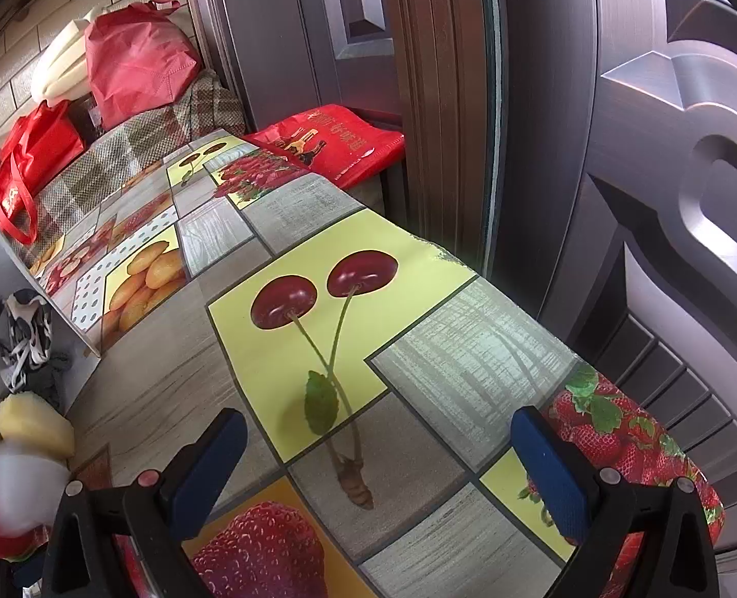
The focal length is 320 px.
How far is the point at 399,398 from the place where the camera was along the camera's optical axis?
122 mm

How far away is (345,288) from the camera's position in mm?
168

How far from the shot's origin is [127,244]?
27.8 centimetres

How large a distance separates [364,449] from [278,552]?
0.183 feet

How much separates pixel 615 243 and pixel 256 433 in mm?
399

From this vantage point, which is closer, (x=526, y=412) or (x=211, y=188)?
(x=526, y=412)

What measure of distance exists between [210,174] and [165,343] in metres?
0.265

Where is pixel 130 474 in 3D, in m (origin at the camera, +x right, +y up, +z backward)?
(-0.127, -0.089, -0.111)

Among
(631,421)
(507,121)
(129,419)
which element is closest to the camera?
(631,421)

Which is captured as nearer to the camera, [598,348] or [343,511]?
[343,511]

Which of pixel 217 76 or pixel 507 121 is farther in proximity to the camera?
pixel 217 76

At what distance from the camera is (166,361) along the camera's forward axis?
0.159 metres

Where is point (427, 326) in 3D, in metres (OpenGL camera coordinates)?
(0.026, -0.012, -0.140)

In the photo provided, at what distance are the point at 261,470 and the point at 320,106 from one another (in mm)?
804

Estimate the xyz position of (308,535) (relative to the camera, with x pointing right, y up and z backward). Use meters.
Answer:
(-0.023, -0.086, -0.091)

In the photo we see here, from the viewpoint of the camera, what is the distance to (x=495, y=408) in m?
0.110

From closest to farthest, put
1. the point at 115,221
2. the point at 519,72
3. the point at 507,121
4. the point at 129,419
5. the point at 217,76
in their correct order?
the point at 129,419 → the point at 507,121 → the point at 519,72 → the point at 115,221 → the point at 217,76

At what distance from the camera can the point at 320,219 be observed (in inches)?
8.55

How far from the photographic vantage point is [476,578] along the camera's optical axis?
71 mm

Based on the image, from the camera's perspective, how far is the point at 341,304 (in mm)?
160

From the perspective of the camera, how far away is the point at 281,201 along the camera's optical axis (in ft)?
0.789

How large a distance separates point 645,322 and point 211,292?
458mm

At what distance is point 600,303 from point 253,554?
449mm
